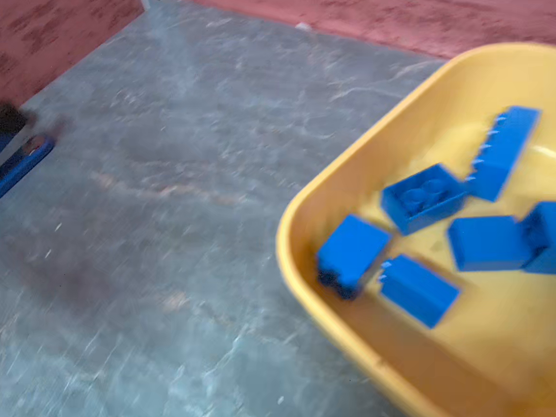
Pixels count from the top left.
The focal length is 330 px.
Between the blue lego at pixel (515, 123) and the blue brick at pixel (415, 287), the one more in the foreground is the blue brick.
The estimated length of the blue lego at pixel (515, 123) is 70mm.
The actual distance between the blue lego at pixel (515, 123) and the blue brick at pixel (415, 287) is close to 150mm.
